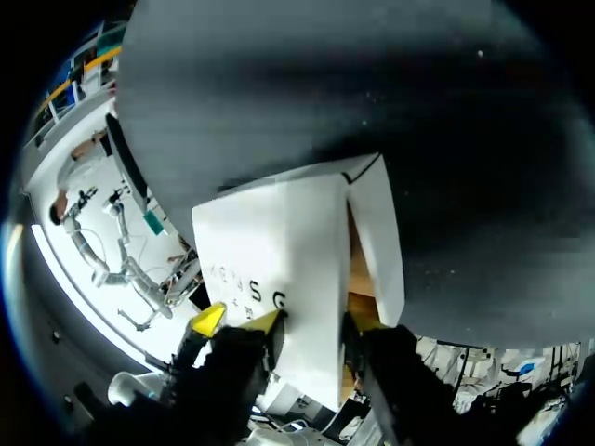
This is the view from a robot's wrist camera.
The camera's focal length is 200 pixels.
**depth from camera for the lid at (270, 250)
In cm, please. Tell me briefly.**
Depth: 10.9 cm.

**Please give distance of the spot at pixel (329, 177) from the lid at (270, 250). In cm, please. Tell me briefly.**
The distance is about 5.5 cm.

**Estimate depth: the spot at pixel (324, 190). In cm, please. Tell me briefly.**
Looks like 8.0 cm.

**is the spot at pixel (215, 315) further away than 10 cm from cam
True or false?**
true

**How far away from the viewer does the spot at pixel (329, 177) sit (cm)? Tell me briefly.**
Approximately 7.7 cm.

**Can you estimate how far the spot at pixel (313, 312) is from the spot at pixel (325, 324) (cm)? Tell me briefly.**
roughly 0.9 cm

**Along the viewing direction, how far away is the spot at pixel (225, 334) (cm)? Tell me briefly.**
Estimated at 7.2 cm.

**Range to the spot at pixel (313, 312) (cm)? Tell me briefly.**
Roughly 9.6 cm.

